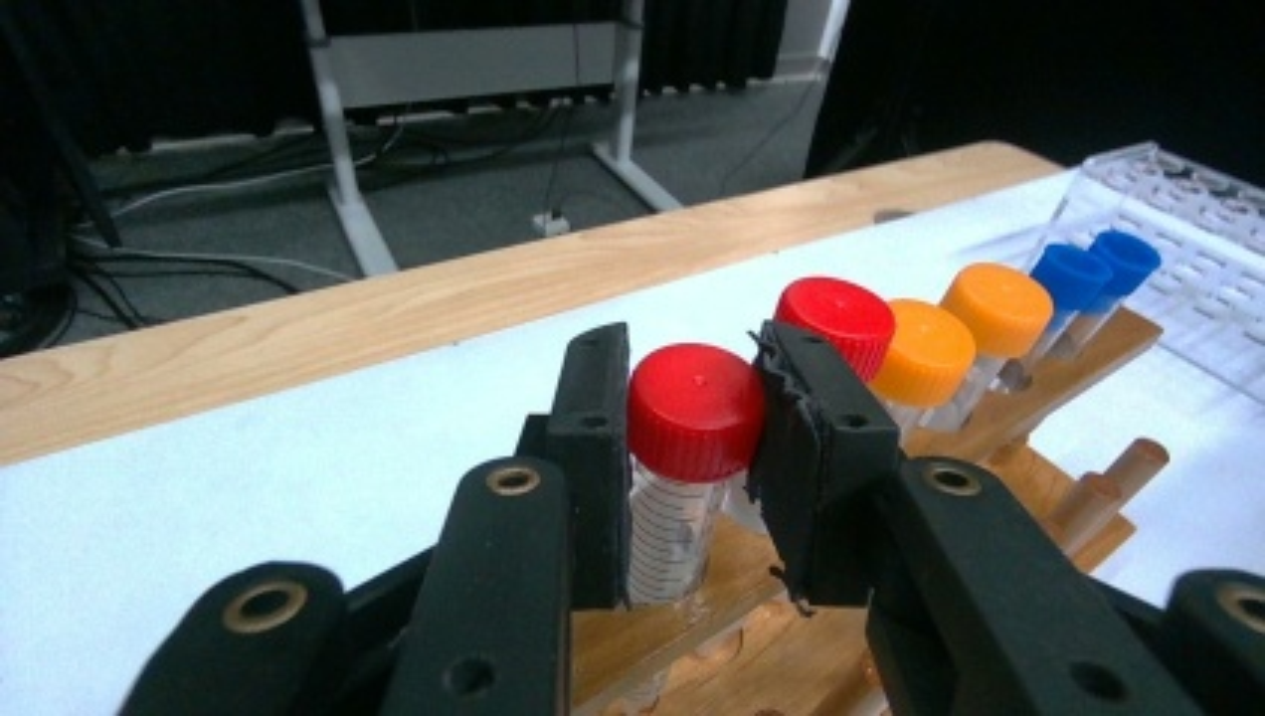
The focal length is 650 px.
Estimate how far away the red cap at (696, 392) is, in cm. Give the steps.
Actual span ~ 2.0 cm
Endpoints: (696, 344), (696, 481)
Apparent span = 481 - 344 = 137 px
Distance from the camera = focal length * actual span / apparent span = 650 * 2.0 / 137 = 9.5 cm
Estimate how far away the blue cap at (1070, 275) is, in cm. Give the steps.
Actual span ~ 1.6 cm
Endpoints: (1044, 249), (1091, 296)
Apparent span = sqrt((1091 - 1044)**2 + (296 - 249)**2) = 66 px
Distance from the camera = focal length * actual span / apparent span = 650 * 1.6 / 66 = 15.8 cm
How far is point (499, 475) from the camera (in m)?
0.069
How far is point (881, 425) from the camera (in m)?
0.071
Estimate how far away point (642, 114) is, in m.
2.241
